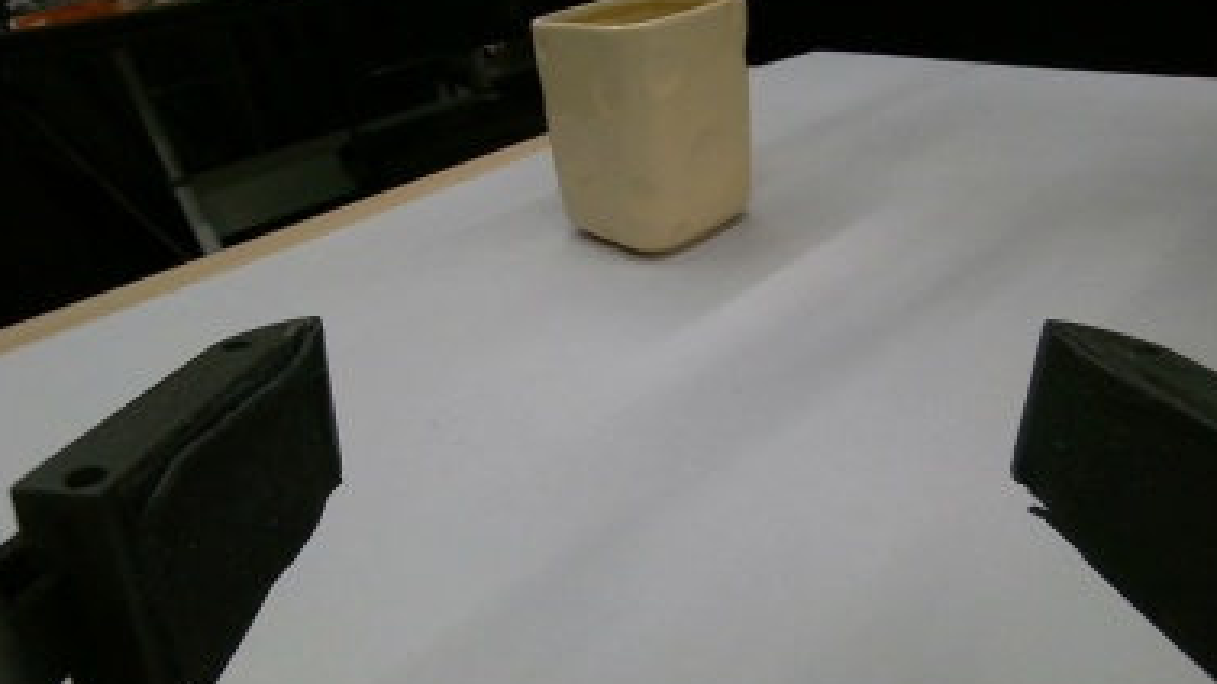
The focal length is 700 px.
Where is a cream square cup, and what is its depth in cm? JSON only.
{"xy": [644, 72], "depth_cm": 29.9}
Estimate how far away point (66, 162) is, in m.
1.449
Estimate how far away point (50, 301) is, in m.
1.344
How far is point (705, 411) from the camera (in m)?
0.251
